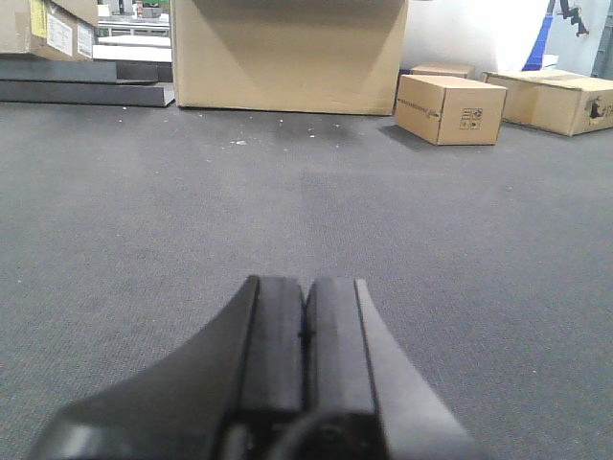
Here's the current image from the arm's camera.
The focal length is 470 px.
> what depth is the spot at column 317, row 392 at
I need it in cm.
7.9 centimeters
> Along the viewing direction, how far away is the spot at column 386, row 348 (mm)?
91 millimeters
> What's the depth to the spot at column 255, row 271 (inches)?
15.5 inches
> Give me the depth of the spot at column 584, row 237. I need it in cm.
49.4 centimeters
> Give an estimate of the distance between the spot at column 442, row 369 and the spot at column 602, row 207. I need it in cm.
40.2 centimeters
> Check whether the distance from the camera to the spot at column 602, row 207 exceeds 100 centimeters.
no
